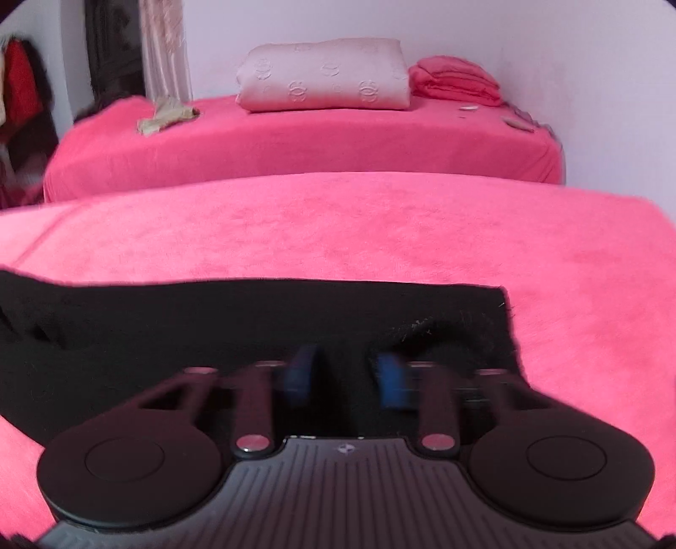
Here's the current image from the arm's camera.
How far into the scene is the point at <311, 231>, counting from the camera (cm)? Round it.
Roughly 24 cm.

The point at <562, 357> is how far from the camera (cm)? Round it.
Roughly 15 cm.

which is nearer, the point at <543, 358> or the point at <308, 25>
The point at <543, 358>.

Depth reading at the point at <237, 436> (cm)? Round it.
Roughly 6 cm.

Find which of the point at <418, 59> and the point at <489, 281> lies farther from the camera.
The point at <418, 59>.

